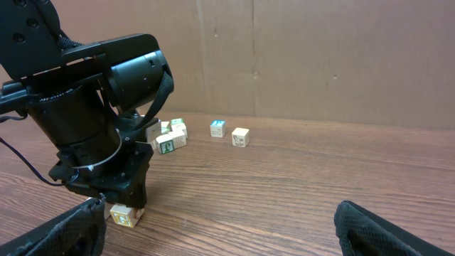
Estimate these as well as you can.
To reach the small cube @ (240, 134), the hand has to go right.
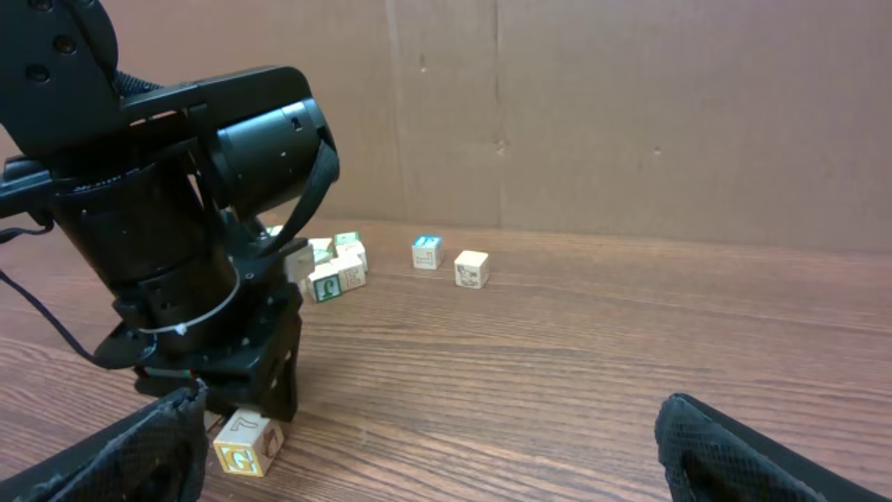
To reach the spoon-marked cube @ (425, 246), the hand has to go left.
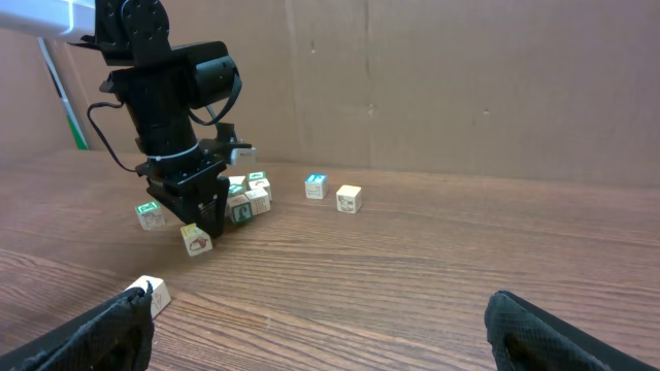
To reach the small cube @ (349, 194), the hand has to go right.
